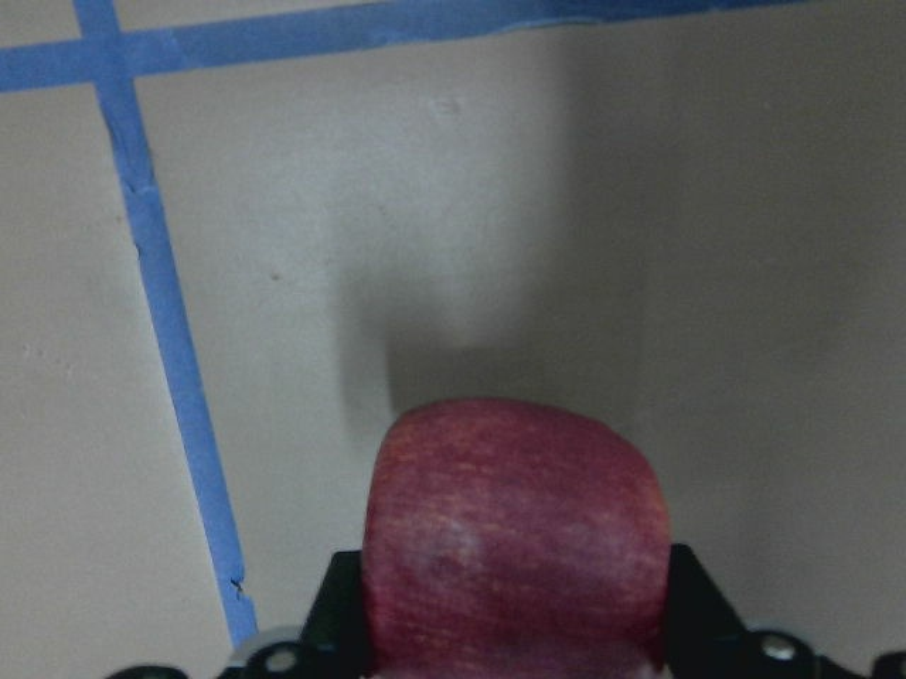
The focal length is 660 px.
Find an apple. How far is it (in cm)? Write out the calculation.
Location: (517, 541)
Opposite edges: (364, 538), (668, 538)
Apparent span = 668 - 364 = 304 px
True span ≈ 6.3 cm
Depth = focal length · true span / apparent span = 660 · 6.3 / 304 = 13.7 cm
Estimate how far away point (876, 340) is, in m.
0.177
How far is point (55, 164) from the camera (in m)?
0.170
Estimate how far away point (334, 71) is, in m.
0.160
